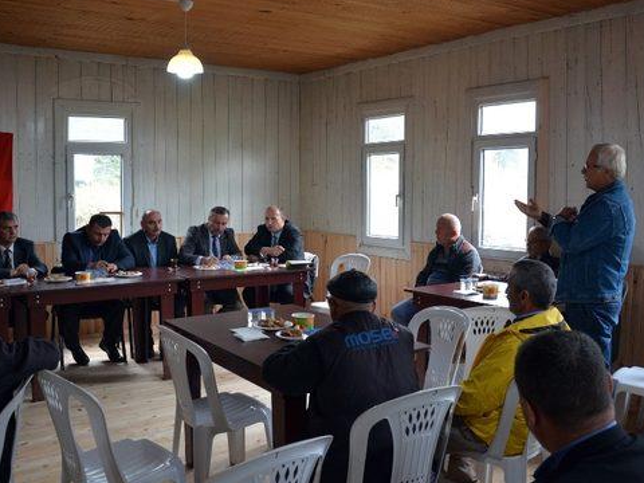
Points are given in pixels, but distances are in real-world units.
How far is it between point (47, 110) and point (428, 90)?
3.54 m

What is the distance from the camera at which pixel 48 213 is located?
6625 mm

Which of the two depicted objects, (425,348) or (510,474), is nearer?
(510,474)

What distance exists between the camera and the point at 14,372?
213 cm

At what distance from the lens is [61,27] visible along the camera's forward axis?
5621 mm

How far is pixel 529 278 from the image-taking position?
2.49 metres

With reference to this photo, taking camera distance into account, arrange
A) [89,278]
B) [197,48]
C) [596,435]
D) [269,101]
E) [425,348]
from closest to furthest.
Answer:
[596,435]
[425,348]
[89,278]
[197,48]
[269,101]

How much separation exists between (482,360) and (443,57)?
13.5 ft

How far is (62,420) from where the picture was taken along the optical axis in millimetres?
2330

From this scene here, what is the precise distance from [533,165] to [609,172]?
5.70 ft

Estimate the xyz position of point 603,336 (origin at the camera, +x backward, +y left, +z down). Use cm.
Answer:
(-358, -146, 49)

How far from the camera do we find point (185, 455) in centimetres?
364

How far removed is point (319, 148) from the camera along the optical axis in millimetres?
7723

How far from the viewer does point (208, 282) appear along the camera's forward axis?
538 cm

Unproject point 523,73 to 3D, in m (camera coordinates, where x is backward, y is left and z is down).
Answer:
(-5.36, -1.56, -1.30)

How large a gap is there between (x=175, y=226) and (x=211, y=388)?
4.68 m

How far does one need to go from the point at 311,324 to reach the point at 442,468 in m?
1.09

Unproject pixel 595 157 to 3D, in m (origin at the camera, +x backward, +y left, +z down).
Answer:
(-3.61, -1.42, -0.44)

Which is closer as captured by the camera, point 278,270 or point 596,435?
point 596,435

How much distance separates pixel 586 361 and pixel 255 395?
3.78 m

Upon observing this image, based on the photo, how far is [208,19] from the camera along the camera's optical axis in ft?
17.4

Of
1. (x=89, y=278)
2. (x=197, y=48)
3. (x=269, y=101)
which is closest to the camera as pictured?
(x=89, y=278)

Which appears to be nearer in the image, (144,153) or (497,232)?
(497,232)
